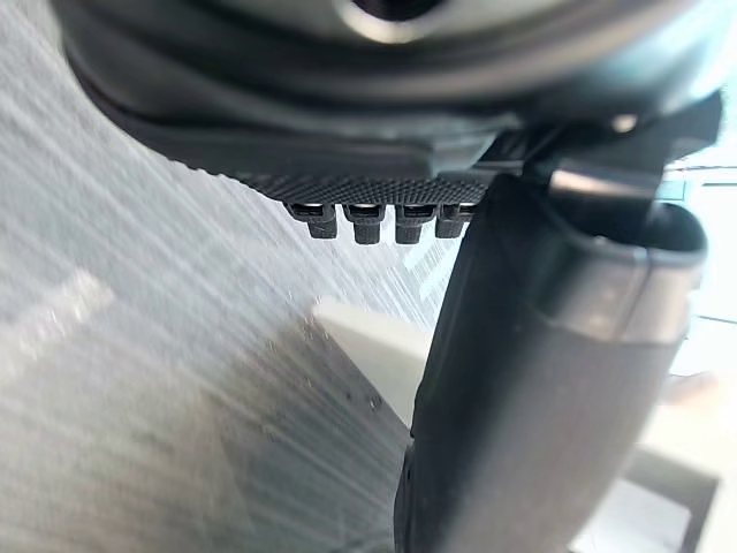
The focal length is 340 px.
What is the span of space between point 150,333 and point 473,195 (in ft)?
2.213

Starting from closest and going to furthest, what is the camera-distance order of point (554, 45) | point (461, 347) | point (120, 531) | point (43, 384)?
point (554, 45) < point (461, 347) < point (43, 384) < point (120, 531)

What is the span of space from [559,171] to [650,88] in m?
0.012

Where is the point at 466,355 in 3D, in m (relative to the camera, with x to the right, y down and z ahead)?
(0.014, 0.010, 0.059)

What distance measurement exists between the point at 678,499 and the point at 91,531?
2.877 ft

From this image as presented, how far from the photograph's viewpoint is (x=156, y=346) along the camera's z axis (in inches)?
23.66

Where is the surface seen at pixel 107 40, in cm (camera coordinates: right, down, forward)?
(-3.3, -3.0, 3.9)

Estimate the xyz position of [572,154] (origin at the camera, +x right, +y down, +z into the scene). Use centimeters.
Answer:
(2.4, -1.8, 4.5)

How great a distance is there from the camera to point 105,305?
21.29 inches

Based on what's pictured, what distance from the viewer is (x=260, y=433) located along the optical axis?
0.785m

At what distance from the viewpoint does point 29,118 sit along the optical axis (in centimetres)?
43.8

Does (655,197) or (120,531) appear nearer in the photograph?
(655,197)

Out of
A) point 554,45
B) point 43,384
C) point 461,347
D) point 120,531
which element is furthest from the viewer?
point 120,531

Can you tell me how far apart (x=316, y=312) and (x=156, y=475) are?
0.431m

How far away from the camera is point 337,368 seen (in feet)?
2.950

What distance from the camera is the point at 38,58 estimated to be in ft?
1.407

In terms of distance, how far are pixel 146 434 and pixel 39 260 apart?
0.339 m

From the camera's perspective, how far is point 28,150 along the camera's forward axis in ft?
1.457

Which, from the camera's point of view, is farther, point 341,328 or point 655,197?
point 341,328

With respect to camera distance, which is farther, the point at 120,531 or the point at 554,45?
the point at 120,531

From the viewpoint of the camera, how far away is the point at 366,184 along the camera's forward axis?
7.0 centimetres

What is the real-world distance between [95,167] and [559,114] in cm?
65.8

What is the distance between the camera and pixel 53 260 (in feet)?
1.600
